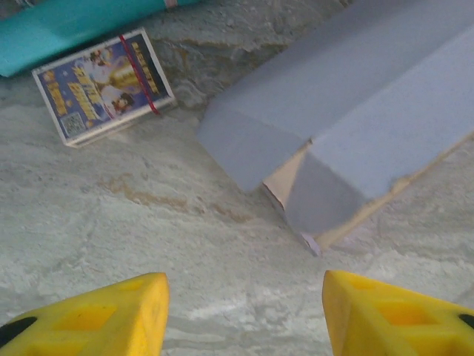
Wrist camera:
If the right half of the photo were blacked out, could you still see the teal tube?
yes
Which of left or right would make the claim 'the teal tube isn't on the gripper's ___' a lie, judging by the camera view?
left
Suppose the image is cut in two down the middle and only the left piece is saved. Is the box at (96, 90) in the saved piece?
yes
